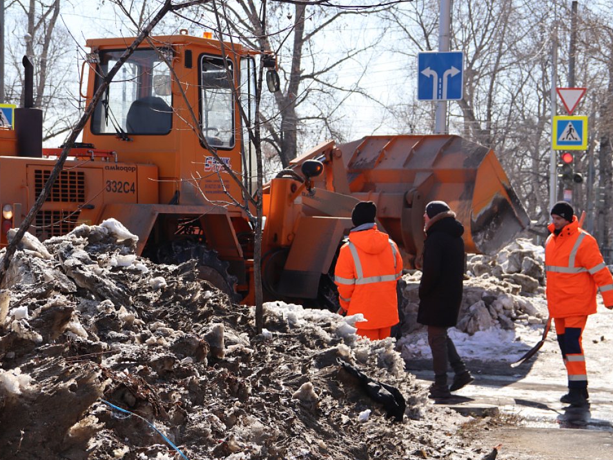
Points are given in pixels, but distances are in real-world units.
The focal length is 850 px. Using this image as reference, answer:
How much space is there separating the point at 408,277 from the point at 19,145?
7238 millimetres

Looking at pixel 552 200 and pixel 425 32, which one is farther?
pixel 425 32

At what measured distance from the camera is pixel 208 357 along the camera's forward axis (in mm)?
4698

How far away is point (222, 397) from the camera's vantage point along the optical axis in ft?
14.2

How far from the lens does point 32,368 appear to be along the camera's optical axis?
3.47m

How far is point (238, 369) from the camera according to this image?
474 centimetres

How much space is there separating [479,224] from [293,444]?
296 inches

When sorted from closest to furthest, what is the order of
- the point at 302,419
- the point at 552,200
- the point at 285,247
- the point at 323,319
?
the point at 302,419 < the point at 323,319 < the point at 285,247 < the point at 552,200

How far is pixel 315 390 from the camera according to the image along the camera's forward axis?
5.05 meters

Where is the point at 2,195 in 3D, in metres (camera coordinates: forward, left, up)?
(7.59, 2.67, 0.31)

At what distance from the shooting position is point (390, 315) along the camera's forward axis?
24.3ft

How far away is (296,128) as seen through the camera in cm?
1075

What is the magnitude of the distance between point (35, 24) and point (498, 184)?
18643mm

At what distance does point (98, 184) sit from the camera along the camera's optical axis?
8059mm

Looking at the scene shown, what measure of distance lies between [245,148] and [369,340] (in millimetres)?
3115

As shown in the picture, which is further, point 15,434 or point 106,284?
point 106,284

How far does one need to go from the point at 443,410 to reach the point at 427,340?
11.2 ft

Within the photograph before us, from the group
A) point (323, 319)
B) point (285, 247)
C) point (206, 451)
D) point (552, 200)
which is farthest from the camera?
point (552, 200)

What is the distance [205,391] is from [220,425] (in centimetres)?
29

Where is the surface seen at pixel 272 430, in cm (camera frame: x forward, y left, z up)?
(417, 16, -98)

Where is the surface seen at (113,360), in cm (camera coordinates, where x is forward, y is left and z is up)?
(405, 90, -61)

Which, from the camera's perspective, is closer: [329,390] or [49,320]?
[49,320]

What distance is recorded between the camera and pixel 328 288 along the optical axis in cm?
962
